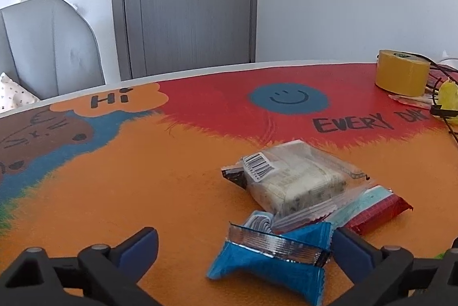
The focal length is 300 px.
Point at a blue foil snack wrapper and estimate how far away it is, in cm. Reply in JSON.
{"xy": [290, 260], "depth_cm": 13.3}
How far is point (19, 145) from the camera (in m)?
0.254
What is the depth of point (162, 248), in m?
0.165
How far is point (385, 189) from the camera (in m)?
0.182
